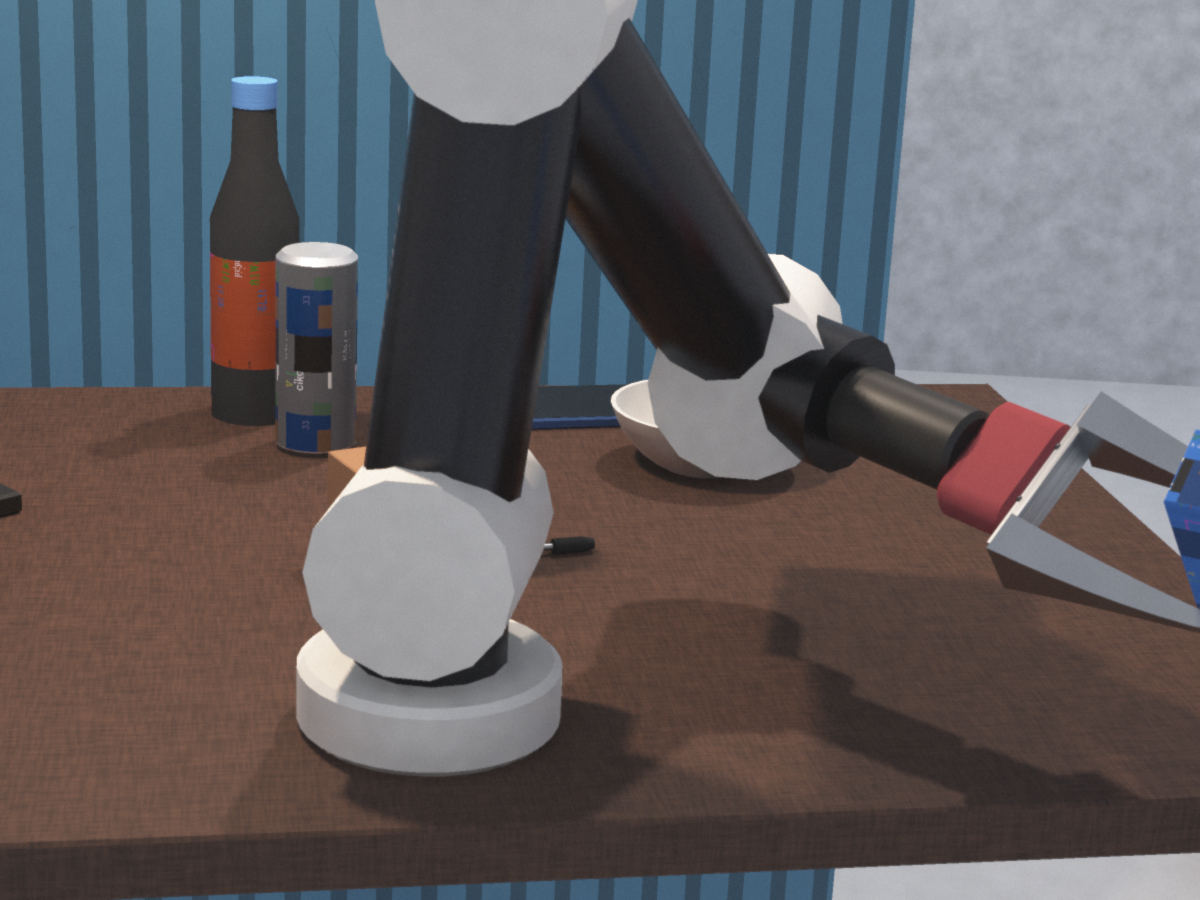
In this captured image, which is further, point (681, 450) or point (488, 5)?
point (681, 450)

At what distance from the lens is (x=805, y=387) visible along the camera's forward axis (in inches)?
44.66

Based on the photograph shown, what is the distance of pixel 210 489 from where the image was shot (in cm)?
138.8

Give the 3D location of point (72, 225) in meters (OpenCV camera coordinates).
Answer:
(-0.438, -0.186, 1.838)

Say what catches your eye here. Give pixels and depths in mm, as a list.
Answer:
- bottle [248, 259]: 1473 mm

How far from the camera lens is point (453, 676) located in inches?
41.22

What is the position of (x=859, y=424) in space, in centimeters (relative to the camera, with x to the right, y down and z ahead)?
(13.2, -1.3, 113.0)

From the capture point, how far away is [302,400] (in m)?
1.440

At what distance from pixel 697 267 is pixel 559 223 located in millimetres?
108

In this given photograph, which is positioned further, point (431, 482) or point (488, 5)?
point (431, 482)

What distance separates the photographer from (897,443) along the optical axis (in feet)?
3.658

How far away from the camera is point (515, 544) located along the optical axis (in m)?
1.020

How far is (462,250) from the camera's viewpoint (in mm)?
976

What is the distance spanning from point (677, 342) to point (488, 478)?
15.9cm

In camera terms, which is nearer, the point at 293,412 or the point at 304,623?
the point at 304,623

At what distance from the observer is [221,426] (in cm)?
150.7

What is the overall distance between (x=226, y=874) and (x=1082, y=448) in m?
0.458

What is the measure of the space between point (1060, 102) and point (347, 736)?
13.331ft
